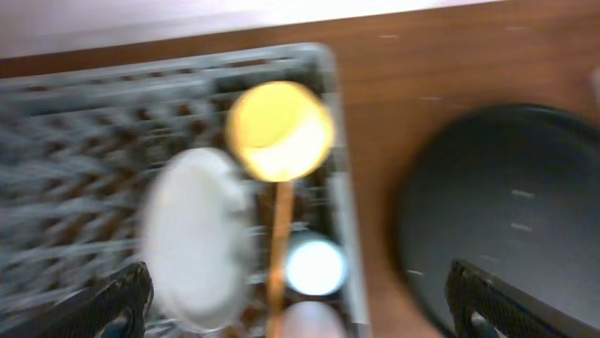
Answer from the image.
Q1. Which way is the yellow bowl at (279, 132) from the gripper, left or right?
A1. I'd say left.

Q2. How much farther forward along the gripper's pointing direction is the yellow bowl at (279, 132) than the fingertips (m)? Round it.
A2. I'd say 0.23 m.

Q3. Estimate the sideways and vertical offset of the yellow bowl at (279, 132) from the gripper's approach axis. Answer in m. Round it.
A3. Move 0.02 m to the left and 0.03 m down.

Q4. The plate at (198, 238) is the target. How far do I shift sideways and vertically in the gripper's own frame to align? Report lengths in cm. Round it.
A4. To line the gripper up with the plate at (198, 238) in its own frame, it should move 11 cm to the left and 14 cm down.

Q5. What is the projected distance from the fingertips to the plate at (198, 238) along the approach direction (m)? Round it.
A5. Roughly 0.20 m ahead of the tips.

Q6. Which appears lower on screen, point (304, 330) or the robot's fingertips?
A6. In the image, point (304, 330) appears lower than the robot's fingertips.

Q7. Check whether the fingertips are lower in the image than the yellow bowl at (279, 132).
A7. Yes.

